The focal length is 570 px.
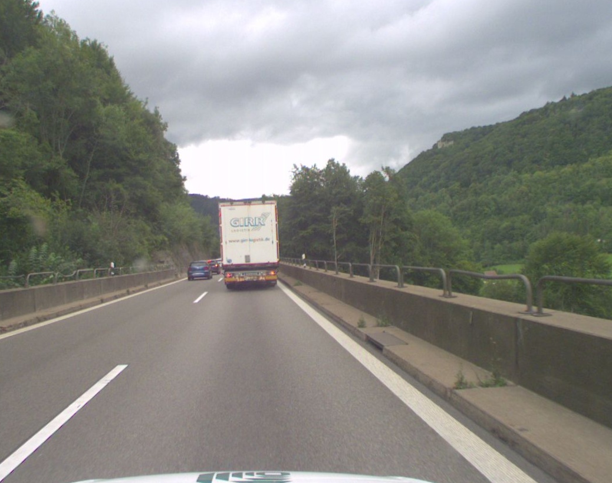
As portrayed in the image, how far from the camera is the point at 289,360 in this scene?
27.3ft

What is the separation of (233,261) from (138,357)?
15713 millimetres

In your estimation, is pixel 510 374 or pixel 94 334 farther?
pixel 94 334

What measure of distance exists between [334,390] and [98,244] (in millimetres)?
35060

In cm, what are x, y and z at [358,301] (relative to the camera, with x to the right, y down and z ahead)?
(119, 144, 1417)

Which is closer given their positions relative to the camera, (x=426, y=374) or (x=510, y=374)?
(x=510, y=374)

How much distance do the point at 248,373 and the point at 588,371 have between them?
13.1 feet

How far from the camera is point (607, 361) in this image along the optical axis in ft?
15.2

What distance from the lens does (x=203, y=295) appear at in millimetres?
22805

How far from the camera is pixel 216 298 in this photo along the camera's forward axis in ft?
68.8

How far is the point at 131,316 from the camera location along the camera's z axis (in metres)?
15.2

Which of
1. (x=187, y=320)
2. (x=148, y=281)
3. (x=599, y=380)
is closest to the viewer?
(x=599, y=380)

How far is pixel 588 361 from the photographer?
4.90 metres

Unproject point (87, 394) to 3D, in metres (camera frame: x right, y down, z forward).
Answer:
(-2.48, 1.70, 6.14)

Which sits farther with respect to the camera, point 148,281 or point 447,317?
point 148,281

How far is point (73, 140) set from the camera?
51.8 m

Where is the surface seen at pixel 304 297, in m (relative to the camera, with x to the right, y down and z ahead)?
(-0.17, 1.94, 20.29)

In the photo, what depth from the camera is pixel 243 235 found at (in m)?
24.4

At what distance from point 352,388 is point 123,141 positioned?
160 feet

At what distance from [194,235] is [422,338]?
6892 centimetres

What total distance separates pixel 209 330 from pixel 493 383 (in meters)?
7.16

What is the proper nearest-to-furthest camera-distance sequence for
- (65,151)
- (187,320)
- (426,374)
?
1. (426,374)
2. (187,320)
3. (65,151)

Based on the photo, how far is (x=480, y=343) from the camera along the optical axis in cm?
704
